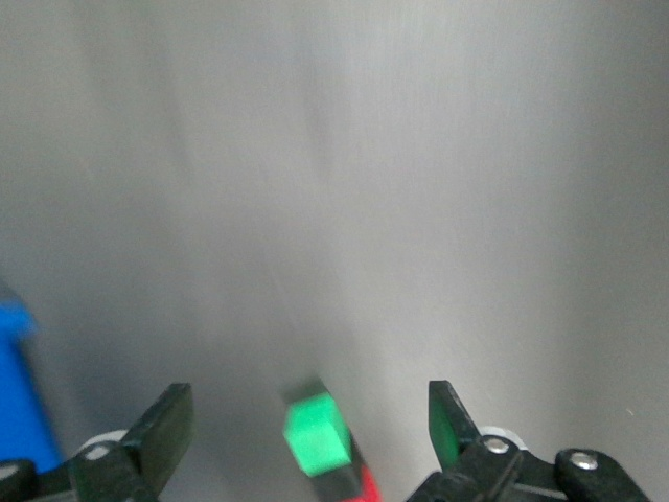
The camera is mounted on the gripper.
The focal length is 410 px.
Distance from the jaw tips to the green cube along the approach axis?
108 mm.
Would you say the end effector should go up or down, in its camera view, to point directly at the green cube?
Down.
